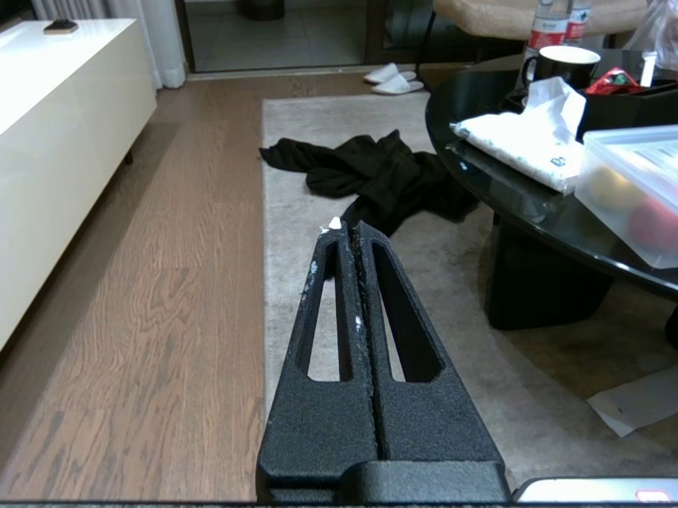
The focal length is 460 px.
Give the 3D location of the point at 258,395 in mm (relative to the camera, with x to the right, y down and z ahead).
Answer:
(-152, 265, 852)

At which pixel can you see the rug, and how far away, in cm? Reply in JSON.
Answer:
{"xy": [296, 212], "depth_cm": 133.5}

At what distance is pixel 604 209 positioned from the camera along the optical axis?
0.58 m

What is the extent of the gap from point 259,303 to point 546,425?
611 mm

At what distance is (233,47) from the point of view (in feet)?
8.82

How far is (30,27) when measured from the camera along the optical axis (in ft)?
4.24

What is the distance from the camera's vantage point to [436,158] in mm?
1445

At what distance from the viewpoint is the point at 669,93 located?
668mm

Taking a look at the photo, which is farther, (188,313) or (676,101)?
(188,313)

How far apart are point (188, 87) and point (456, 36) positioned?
53.39 inches

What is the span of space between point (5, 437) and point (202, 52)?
2357mm

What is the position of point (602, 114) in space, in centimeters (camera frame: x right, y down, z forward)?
(38.6, -20.5, 70.6)

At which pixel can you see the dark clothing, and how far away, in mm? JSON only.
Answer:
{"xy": [375, 168], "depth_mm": 1363}

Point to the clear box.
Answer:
[671, 190]

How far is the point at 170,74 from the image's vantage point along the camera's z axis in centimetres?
210.2

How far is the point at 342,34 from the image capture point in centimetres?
288.4

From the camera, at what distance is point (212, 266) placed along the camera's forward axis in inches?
44.62

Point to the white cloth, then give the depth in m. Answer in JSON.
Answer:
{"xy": [530, 144], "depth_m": 0.663}

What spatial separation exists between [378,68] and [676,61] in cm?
153.9

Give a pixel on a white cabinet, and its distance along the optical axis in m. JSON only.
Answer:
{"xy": [1, 127], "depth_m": 0.782}

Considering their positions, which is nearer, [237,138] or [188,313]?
[188,313]

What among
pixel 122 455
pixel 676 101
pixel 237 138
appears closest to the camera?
pixel 676 101
